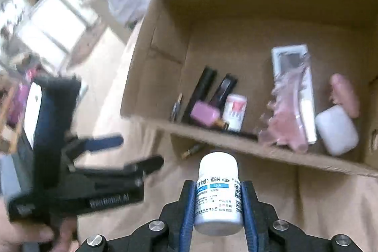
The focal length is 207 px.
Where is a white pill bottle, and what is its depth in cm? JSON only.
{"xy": [219, 191], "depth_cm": 10.6}
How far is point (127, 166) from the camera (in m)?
0.18
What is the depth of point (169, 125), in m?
0.23
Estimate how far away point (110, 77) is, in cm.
129.3
